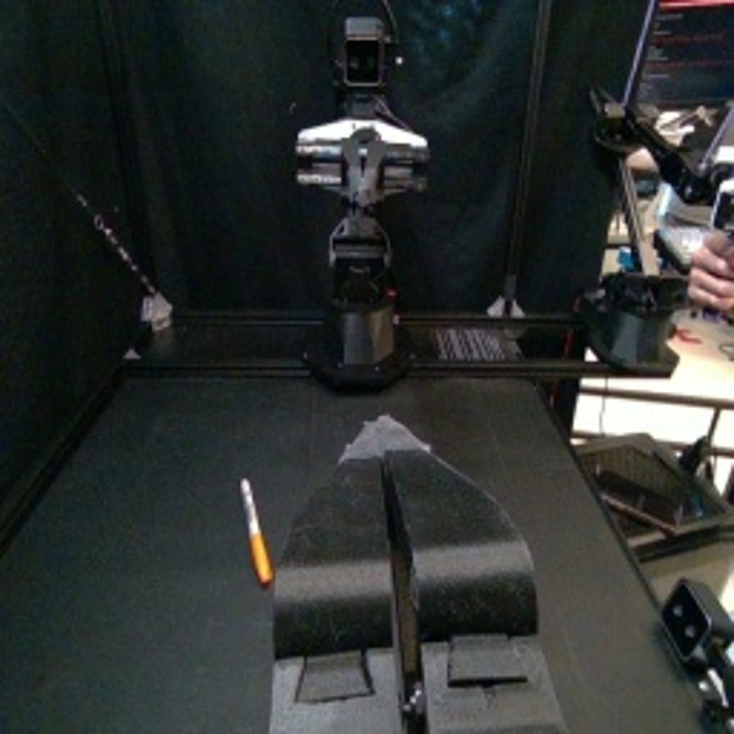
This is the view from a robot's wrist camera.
Operator: How far away does the pen sit from the point where this was shot (mm)? No need to be exact. Digits only.
Robot: 545
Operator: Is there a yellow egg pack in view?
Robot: No.
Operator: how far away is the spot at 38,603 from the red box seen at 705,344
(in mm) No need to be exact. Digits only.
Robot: Can't see any red box.
